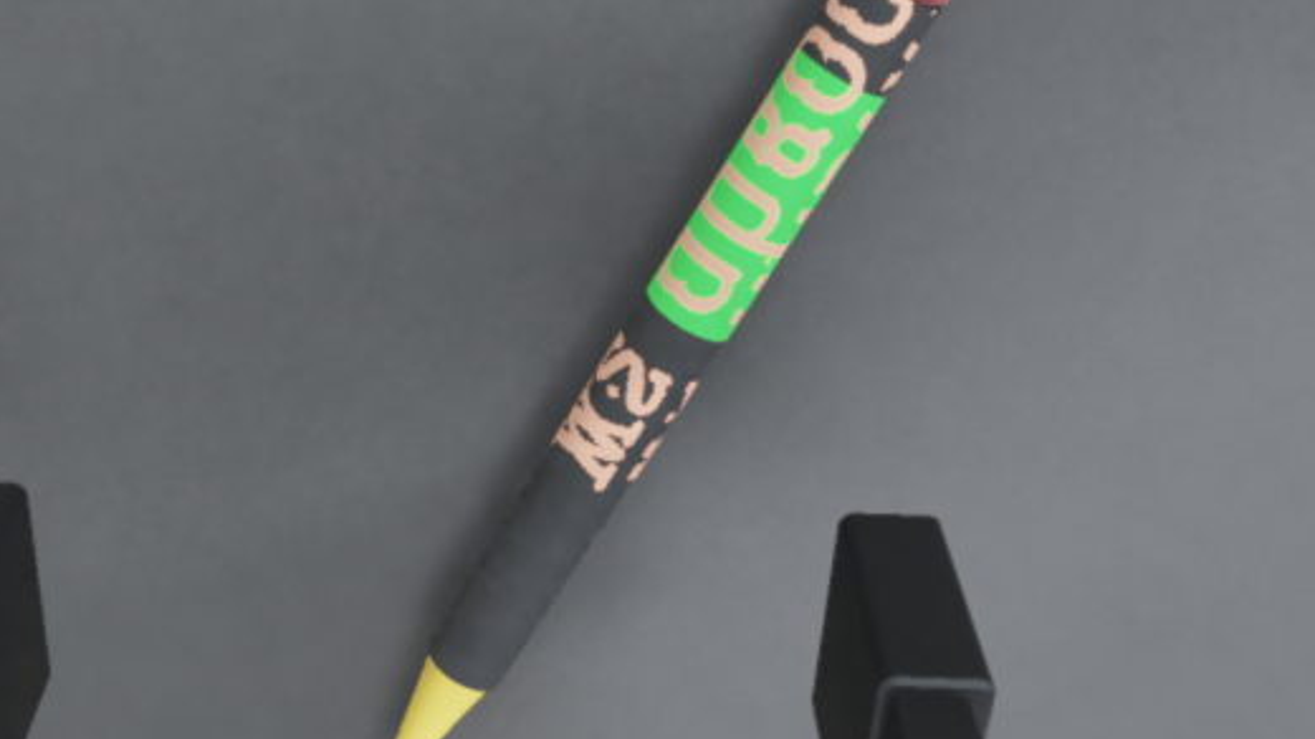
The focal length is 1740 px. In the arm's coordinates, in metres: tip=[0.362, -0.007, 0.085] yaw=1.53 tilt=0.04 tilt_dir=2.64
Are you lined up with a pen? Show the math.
Pen: at (709, 279)
Spot straight below the gripper: (445, 415)
Error right in the image ≈ 0.028 m
Error up in the image ≈ 0.022 m
Image right, in the arm's axes = (cos(yaw), sin(yaw)) = (cos(1.53), sin(1.53)) = (0.041, 0.999)
Image up, in the arm's axes = (-sin(yaw), cos(yaw)) = (-0.999, 0.041)
Move = error right × image right + error up × image up = 0.028 × (0.041, 0.999) + 0.022 × (-0.999, 0.041) = (-0.021, 0.029) m
Target = tip + move = (0.362, -0.007) + (-0.021, 0.029) = (0.341, 0.022) m
Distance to move = √((-0.021)² + 0.029²) = 0.036 m
Lined up (within 0.02 m)? 0.036 ≥ 0.02, so no
